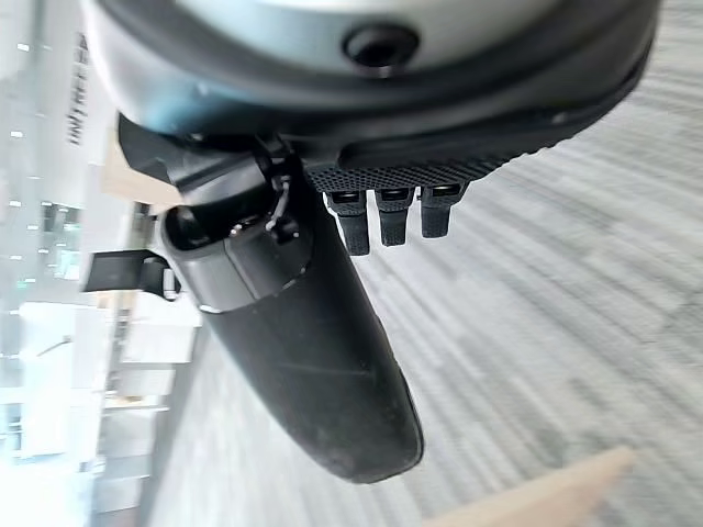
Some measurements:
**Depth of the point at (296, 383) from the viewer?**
~3.0 inches

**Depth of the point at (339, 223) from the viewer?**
~5.3 inches

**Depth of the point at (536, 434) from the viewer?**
~26.0 inches

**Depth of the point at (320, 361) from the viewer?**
~2.9 inches

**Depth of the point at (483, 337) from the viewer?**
~31.1 inches

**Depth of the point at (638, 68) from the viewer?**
~2.0 inches

